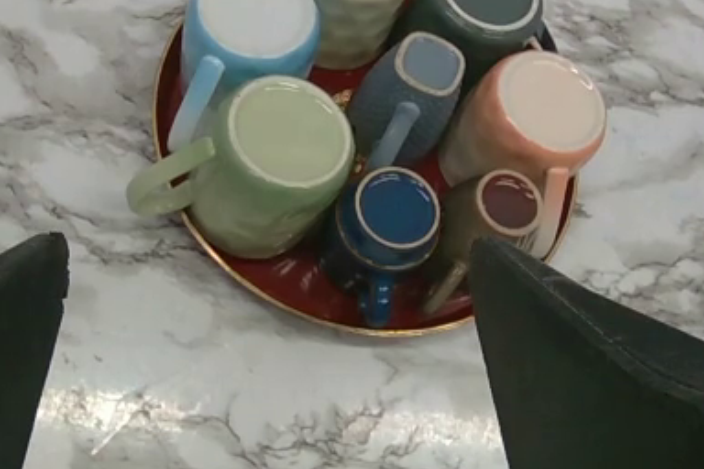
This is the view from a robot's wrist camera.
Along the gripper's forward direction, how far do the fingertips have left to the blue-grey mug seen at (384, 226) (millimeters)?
approx. 148 mm
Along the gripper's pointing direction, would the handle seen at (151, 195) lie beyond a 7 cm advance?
yes
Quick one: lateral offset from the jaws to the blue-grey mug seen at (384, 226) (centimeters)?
5.5 cm to the right
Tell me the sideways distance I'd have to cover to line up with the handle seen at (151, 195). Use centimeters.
7.8 cm to the left
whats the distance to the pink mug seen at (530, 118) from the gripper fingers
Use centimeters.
approx. 32.8 cm
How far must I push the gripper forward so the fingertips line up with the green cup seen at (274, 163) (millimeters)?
approx. 166 mm
